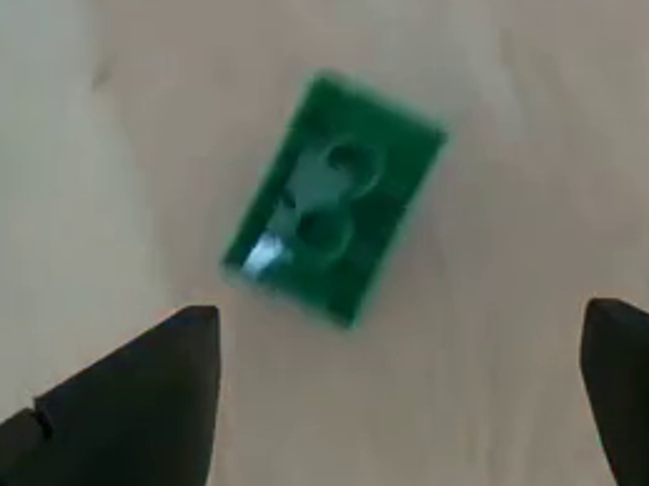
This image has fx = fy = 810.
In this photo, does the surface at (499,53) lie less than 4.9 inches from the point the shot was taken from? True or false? False.
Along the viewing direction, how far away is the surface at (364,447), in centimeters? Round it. 19 centimeters.
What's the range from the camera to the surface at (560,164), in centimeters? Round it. 19 centimeters.
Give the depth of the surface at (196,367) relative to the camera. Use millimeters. 92 millimeters.
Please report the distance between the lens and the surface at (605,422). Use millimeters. 100 millimeters.
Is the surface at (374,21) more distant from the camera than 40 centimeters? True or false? False.
